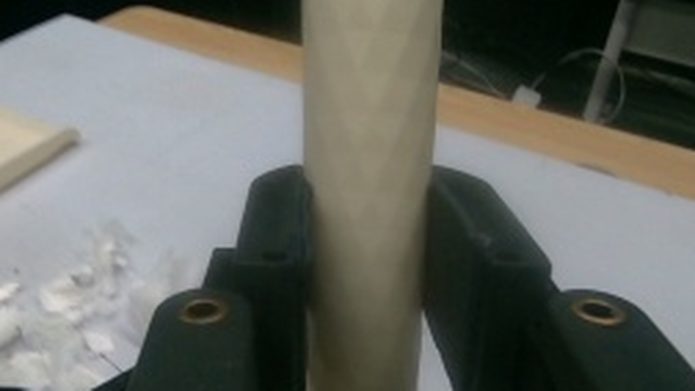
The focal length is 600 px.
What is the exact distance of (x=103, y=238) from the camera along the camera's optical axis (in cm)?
35.6

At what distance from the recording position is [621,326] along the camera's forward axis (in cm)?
7.1

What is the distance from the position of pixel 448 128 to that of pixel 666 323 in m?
0.207

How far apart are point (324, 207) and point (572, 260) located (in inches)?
11.46

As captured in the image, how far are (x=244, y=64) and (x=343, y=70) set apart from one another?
49.5cm

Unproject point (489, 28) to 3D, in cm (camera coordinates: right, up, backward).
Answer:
(44.0, 52.1, -190.1)

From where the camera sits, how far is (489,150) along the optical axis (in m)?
0.440

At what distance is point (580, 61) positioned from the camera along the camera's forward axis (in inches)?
67.28

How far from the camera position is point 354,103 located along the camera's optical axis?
0.089m

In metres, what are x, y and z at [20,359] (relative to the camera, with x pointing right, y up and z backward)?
(-0.159, -0.080, -0.282)

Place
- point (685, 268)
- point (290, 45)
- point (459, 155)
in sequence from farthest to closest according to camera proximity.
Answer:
1. point (290, 45)
2. point (459, 155)
3. point (685, 268)

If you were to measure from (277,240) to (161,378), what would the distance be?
1.02 inches

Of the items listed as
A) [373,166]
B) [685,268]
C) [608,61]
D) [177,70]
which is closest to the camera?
[373,166]

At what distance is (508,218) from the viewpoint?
3.44 inches

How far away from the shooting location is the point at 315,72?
9.1cm

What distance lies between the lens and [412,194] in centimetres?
9.4

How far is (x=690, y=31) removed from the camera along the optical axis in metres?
1.485

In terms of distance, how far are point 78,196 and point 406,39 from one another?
1.169 feet

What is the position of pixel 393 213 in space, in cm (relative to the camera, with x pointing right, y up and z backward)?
(0.7, -0.3, -9.3)

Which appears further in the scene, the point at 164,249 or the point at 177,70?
the point at 177,70

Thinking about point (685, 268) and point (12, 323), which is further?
point (685, 268)

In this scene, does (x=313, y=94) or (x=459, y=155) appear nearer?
(x=313, y=94)

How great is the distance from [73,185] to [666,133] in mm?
1588
